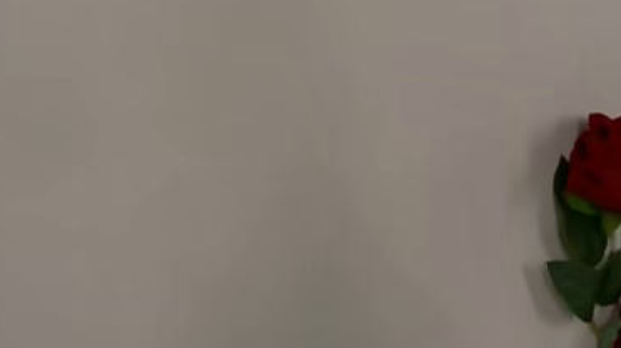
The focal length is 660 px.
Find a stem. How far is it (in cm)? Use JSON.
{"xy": [605, 343], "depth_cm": 44.0}
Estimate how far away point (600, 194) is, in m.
0.404
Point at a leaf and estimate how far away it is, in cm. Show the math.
Pixel: (579, 288)
Edges: (574, 261), (574, 313)
Span in the image = 313 - 261 = 52 px
True span ~ 3.3 cm
Distance from the camera = focal length * true span / span in the image = 660 * 3.3 / 52 = 41.9 cm
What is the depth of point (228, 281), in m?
0.332
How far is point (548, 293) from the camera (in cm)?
42.8
